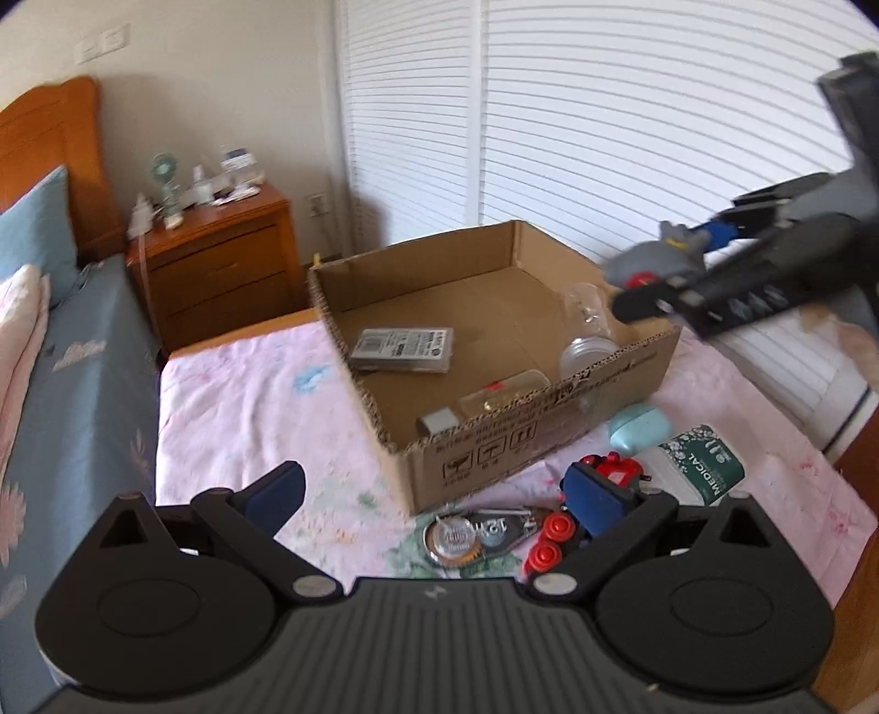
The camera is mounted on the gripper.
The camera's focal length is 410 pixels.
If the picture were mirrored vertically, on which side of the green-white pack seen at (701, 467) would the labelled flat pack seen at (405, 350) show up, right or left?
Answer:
left
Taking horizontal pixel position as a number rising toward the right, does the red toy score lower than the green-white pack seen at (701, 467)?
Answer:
yes
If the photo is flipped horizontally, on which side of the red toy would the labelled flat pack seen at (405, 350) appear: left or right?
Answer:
right
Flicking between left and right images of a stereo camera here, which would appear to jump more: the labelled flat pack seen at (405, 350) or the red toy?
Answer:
the red toy
